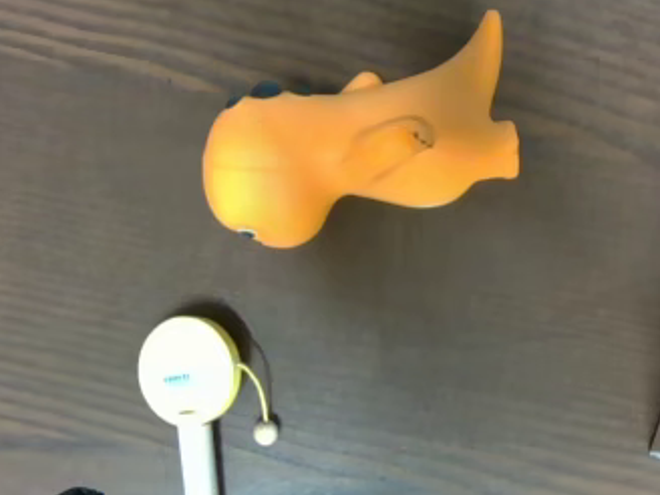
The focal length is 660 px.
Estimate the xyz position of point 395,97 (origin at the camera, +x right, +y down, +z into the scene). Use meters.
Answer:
(0.029, -0.064, 0.285)

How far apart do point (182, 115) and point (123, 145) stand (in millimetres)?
33

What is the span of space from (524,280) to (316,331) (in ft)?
0.353

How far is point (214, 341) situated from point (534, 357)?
0.155m

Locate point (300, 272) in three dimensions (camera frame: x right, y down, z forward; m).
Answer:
(-0.013, 0.013, 0.330)

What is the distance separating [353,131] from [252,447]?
15.6 centimetres

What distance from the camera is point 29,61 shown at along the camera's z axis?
35.7 centimetres

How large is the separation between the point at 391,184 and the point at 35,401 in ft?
0.647

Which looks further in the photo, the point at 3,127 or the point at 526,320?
the point at 3,127

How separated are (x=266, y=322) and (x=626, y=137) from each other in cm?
21.2

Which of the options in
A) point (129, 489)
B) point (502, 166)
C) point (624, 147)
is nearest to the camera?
point (502, 166)

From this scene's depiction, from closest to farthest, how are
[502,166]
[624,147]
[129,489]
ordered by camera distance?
[502,166] < [129,489] < [624,147]

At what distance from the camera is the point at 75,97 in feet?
1.157

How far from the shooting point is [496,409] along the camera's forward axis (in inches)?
12.29

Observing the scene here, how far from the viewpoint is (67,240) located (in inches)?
13.30

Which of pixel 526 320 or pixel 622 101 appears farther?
pixel 622 101

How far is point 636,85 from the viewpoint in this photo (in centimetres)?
34.3

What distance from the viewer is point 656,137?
0.337 metres

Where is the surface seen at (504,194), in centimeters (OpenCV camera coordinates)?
(9.1, -2.8, 33.4)

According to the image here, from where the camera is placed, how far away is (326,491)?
0.308 metres

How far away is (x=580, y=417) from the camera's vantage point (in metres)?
0.310

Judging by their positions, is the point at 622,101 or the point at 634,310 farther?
the point at 622,101

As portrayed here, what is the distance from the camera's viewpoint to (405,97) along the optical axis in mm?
284
